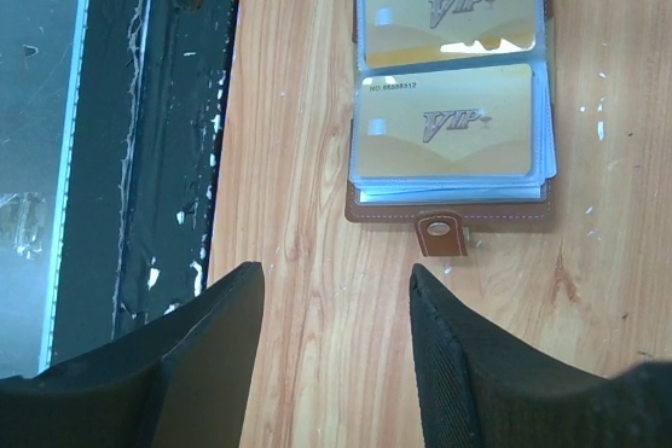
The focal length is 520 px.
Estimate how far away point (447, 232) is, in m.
0.250
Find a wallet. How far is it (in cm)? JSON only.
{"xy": [451, 151], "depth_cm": 25.2}
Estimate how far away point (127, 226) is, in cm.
34.3
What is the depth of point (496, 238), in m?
0.262
